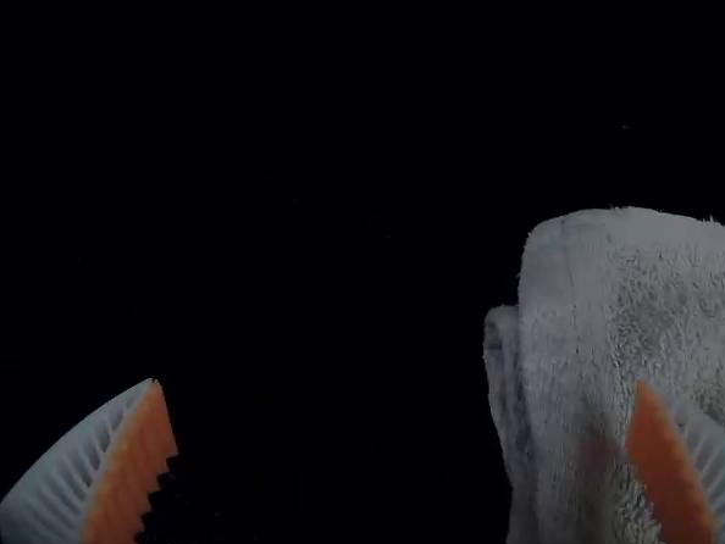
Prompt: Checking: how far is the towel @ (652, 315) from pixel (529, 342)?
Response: Somewhere around 0.034 meters.

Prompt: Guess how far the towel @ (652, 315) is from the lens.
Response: That's 0.151 meters.

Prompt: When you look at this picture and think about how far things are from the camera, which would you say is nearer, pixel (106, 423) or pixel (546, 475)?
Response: It's pixel (106, 423).

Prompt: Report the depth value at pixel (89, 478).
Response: Around 0.093 meters.

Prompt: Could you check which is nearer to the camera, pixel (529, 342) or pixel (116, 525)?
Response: That would be pixel (116, 525).

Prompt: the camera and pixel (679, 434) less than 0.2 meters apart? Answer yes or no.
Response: yes

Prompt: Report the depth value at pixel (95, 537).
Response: Maybe 0.086 meters.

